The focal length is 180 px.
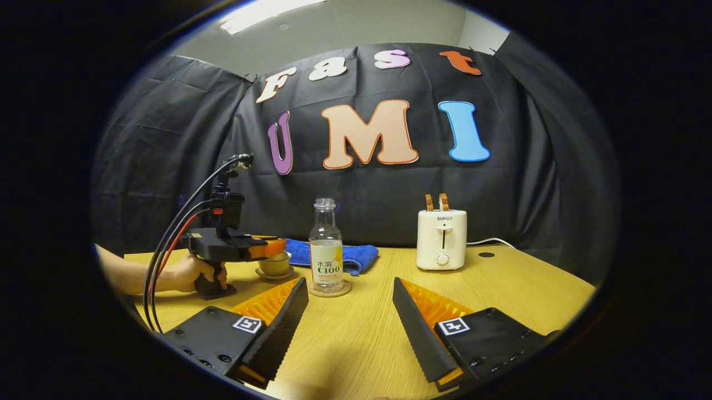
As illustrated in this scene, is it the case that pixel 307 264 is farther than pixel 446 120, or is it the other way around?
pixel 446 120

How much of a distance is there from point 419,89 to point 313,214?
808 millimetres

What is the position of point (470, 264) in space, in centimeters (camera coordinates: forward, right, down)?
(42.5, 33.7, 20.3)

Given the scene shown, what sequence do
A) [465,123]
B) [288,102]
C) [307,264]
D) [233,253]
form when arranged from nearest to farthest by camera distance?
[233,253], [307,264], [465,123], [288,102]

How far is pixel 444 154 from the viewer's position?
59.5cm

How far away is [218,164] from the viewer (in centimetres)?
93.1

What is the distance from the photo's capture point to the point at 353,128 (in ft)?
2.254

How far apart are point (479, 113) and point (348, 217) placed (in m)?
0.777

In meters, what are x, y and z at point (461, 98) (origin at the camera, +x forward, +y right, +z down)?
(0.551, 0.459, -0.531)

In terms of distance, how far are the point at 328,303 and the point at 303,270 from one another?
0.610ft

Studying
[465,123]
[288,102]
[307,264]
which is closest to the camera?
[307,264]

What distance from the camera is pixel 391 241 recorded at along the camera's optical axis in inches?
27.42

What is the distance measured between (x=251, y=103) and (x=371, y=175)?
1057 mm

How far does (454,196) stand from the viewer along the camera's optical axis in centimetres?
59.5

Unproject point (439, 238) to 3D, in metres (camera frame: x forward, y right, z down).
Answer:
(0.399, 0.202, 0.096)

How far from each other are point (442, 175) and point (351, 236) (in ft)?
1.520

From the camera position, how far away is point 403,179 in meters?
0.650

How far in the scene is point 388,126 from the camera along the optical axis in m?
0.647

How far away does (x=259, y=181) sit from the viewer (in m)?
0.852

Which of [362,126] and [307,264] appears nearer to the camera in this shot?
[307,264]

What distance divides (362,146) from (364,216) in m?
0.322

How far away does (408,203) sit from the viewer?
2.146ft

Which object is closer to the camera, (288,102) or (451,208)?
(451,208)
